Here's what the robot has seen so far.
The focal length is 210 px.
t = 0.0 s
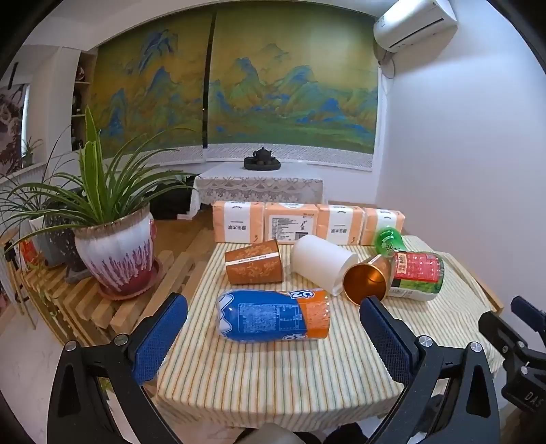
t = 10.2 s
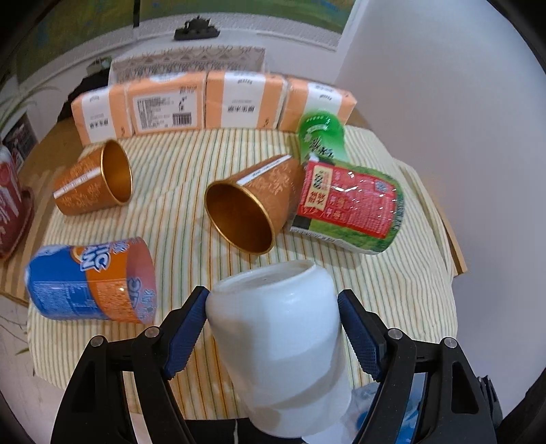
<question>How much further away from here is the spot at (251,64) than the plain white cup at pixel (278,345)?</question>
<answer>0.60 meters.</answer>
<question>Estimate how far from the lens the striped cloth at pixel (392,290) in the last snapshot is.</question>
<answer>0.21 meters.</answer>
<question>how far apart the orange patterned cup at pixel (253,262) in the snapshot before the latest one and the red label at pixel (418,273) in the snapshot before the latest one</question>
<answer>0.26 meters.</answer>
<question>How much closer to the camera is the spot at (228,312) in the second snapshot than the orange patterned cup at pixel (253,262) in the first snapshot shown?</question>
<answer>0.23 meters.</answer>
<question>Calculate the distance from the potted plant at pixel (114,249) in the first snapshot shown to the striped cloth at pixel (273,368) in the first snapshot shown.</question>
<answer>0.27 meters.</answer>
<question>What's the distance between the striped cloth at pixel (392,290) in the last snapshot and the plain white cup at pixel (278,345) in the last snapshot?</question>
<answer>0.19 meters.</answer>
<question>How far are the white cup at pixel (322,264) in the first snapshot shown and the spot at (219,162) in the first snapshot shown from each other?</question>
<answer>1.63 meters.</answer>
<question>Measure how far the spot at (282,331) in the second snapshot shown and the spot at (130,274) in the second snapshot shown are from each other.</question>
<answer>0.10 meters.</answer>
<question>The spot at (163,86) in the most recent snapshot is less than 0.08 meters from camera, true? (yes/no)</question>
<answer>No.</answer>
